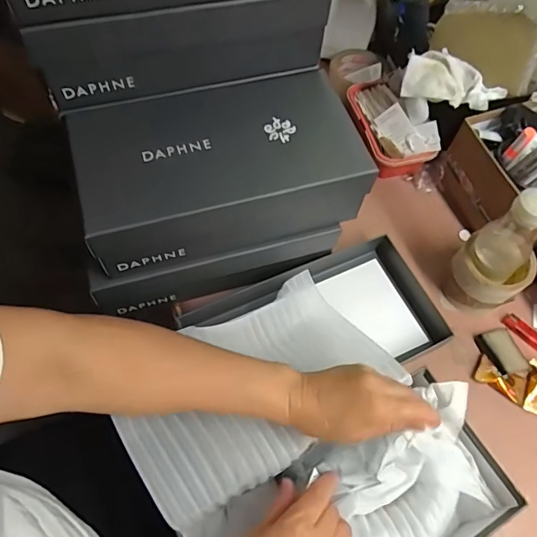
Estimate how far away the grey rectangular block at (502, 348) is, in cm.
59.1
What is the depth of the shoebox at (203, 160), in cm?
53.3
